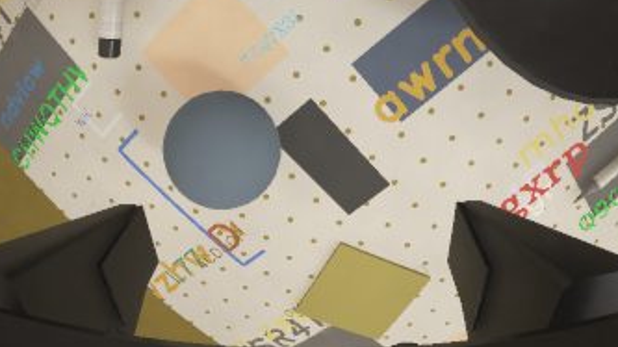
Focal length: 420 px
Prompt: How far is the tile at (360, 292) from where the picture was taken, in millimeters?
Response: 267

Prompt: dist the tile at (360, 292) to the ball at (221, 149), in millimeters?
Response: 148

Prompt: The spot at (286, 210) and the spot at (518, 56): which one is nearer to the camera?
Response: spot at (518, 56)

Prompt: the depth at the spot at (574, 180), in millimeters?
Response: 229

Prompt: Work out which of the ball at (221, 149) and the spot at (151, 25) is closer to the camera.
Response: ball at (221, 149)

Prompt: Let me know the depth of the spot at (290, 201). Use millimeters.
Response: 241

Prompt: Give me the depth of the spot at (555, 154). Use millimeters.
Response: 222

Prompt: What depth does the camera see the spot at (342, 102) at, in millimeters?
Response: 214

